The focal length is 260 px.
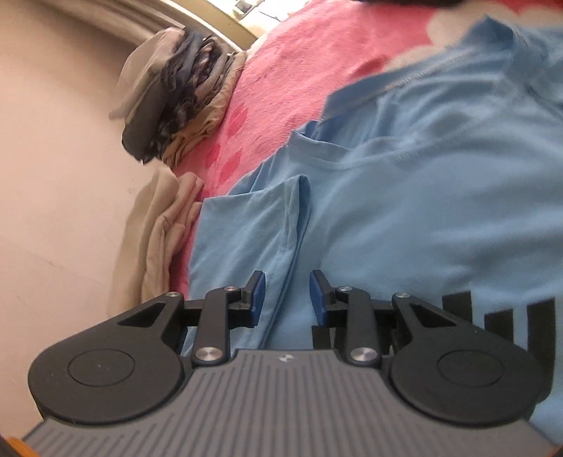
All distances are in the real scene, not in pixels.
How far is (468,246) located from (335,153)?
112 millimetres

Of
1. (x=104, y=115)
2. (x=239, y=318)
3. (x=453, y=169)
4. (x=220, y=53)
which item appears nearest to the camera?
(x=239, y=318)

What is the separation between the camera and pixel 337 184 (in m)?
0.167

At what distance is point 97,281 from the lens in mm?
922

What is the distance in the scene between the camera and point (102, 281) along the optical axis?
937 mm

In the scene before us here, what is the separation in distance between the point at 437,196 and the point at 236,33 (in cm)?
190.7

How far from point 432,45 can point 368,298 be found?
0.685ft

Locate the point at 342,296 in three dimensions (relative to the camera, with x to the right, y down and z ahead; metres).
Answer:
(0.021, 0.028, 0.095)

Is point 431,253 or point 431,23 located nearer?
point 431,253

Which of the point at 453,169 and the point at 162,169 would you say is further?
the point at 162,169

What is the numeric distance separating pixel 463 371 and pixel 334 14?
0.433 m

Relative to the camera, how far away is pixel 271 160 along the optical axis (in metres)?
0.231

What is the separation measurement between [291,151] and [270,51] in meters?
0.321

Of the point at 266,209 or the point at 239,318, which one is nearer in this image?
the point at 239,318

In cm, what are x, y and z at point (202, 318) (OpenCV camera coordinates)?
(-2.6, 3.0, 7.4)

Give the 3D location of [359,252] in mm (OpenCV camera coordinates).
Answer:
(38, 17, 136)

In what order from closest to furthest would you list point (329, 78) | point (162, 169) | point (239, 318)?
point (239, 318)
point (329, 78)
point (162, 169)

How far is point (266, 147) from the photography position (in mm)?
264

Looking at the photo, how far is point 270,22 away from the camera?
63.20 inches

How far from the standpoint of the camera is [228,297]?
0.091 meters

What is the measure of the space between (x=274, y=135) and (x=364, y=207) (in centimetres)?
15.3

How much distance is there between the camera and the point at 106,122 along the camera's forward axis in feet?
3.525

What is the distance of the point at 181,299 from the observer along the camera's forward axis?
8.5 cm
